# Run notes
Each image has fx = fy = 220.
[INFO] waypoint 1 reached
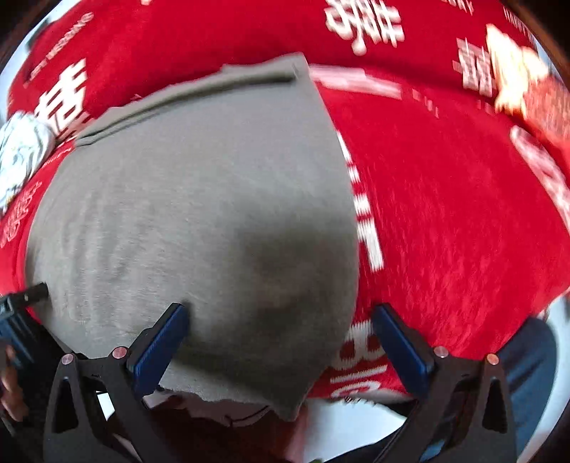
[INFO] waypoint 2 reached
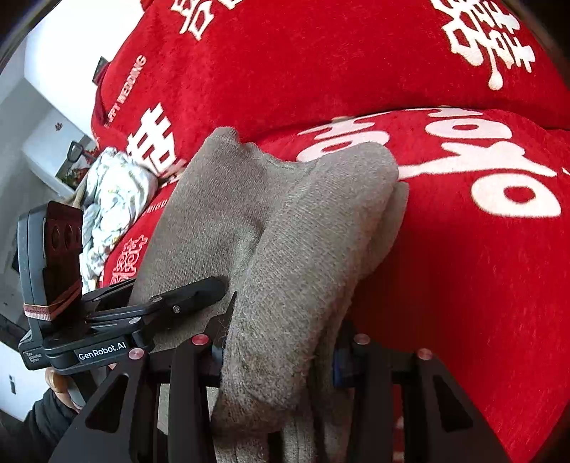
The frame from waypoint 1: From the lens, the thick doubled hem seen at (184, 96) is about 204 mm away.
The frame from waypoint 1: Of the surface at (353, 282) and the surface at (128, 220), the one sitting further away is the surface at (128, 220).
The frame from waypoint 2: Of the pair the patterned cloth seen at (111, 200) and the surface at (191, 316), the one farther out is the patterned cloth seen at (111, 200).
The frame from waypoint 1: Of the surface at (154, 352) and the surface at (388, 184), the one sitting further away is the surface at (388, 184).
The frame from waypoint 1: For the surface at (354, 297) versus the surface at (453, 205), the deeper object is the surface at (453, 205).
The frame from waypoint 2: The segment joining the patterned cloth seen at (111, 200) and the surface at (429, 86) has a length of 948 mm.
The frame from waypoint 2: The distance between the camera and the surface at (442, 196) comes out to 153 mm.
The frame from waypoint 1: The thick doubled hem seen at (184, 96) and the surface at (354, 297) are 275 mm apart.
